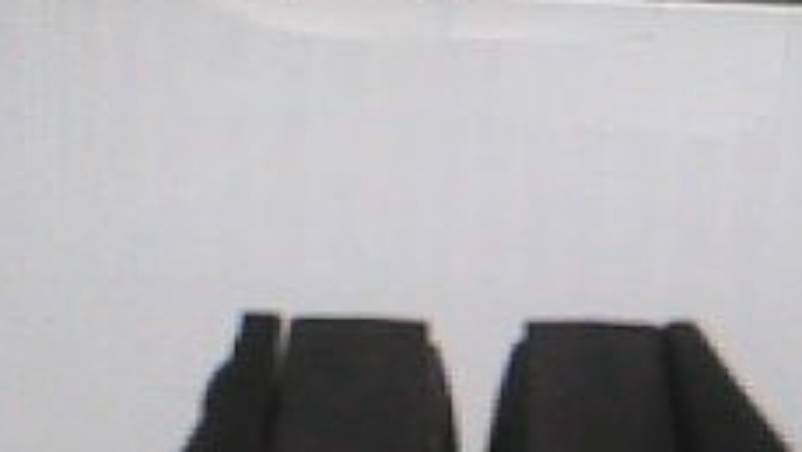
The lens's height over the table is 27.0 cm.
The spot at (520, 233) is 0.0 cm above the table.
